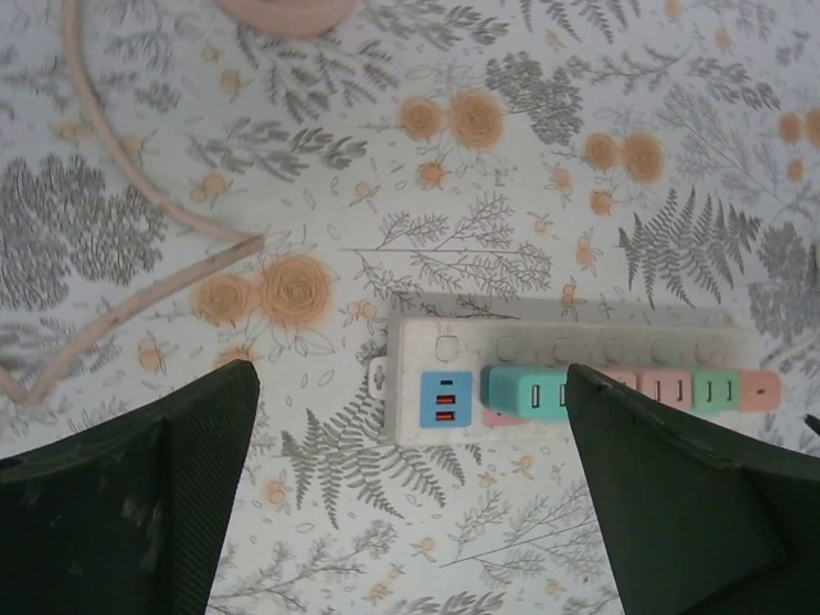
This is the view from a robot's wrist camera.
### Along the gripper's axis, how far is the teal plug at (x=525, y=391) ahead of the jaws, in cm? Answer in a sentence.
The along-axis distance from the fingertips to the teal plug at (x=525, y=391) works out to 6.0 centimetres.

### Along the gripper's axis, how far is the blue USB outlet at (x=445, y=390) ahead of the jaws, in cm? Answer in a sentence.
The along-axis distance from the fingertips to the blue USB outlet at (x=445, y=390) works out to 7.8 centimetres.

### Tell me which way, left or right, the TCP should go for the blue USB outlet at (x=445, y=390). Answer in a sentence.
Compared with the jaws, the blue USB outlet at (x=445, y=390) is off to the right.

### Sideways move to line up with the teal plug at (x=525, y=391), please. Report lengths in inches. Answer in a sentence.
To line the gripper up with the teal plug at (x=525, y=391), it needs to move 2.5 inches to the right.

